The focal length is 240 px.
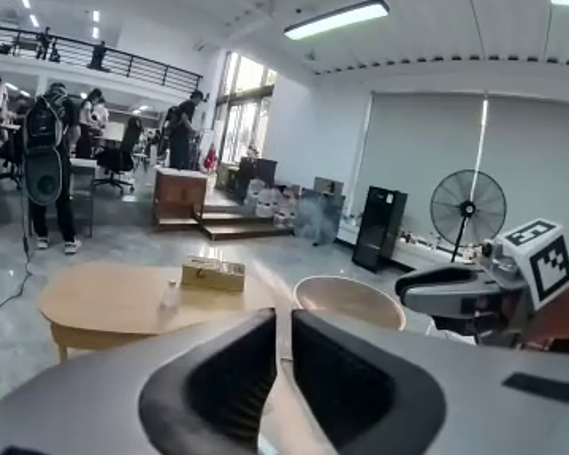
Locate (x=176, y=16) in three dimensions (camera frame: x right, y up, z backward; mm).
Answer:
(-1396, 2612, -2163)

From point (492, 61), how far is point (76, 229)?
17.989 ft

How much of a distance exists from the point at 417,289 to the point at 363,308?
137.3 centimetres

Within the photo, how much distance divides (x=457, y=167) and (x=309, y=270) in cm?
238.6

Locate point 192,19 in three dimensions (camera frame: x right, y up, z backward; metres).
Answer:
(-1.228, 2.663, -2.297)

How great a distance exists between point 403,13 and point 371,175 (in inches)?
91.89

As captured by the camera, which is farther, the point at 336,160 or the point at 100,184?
the point at 336,160

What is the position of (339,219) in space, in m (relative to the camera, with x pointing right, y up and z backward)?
(0.918, 0.120, -3.916)

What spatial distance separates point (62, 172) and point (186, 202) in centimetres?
149.7

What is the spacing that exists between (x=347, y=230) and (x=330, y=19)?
301.4 cm

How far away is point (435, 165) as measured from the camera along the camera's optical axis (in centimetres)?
293.8

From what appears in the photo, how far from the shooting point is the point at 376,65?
313.2cm

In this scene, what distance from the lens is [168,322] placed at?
86.0 centimetres

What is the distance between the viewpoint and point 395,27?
2016 millimetres

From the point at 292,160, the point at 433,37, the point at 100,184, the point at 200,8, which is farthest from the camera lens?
the point at 292,160

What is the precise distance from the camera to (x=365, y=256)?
10.073 ft

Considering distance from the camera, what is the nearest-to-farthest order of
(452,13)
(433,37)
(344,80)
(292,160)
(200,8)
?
1. (452,13)
2. (433,37)
3. (200,8)
4. (344,80)
5. (292,160)

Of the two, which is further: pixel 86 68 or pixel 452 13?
pixel 86 68

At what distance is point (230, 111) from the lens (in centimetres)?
687.0

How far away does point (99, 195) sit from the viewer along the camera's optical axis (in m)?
2.718

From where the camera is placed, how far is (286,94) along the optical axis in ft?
15.204

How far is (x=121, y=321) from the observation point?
784 mm

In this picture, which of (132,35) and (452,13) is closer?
(452,13)
